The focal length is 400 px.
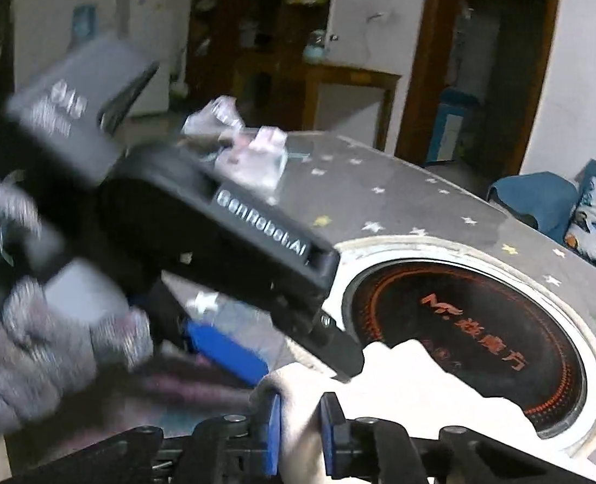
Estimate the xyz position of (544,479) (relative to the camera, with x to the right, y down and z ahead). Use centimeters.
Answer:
(4.5, 4.1, 5.3)

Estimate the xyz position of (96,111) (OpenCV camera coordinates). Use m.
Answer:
(-0.074, -0.051, 0.132)

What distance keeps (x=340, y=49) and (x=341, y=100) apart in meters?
0.411

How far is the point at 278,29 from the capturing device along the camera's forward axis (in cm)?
328.3

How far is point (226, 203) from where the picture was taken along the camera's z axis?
13.0 cm

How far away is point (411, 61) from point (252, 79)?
4.534 ft

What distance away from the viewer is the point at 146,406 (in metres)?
0.213

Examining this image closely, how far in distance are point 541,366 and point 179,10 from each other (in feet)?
15.317

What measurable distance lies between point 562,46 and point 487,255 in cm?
197.9

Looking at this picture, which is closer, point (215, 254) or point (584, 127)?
point (215, 254)

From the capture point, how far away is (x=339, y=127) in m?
2.928

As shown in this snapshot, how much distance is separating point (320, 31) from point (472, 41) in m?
1.772

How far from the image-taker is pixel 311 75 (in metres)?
2.096

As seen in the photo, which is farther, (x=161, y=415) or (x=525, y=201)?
(x=525, y=201)

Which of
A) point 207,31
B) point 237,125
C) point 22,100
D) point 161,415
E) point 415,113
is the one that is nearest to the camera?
point 22,100

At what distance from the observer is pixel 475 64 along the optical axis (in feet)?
11.291

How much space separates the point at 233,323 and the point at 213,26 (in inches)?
172.53

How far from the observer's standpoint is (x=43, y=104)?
0.118m

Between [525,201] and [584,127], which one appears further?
[584,127]

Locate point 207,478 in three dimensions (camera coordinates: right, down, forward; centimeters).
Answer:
(-1.7, 4.2, 6.3)

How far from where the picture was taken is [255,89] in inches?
128.89

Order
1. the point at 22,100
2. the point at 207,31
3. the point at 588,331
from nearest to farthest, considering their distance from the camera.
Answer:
the point at 22,100 → the point at 588,331 → the point at 207,31

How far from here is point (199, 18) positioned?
3.962 meters
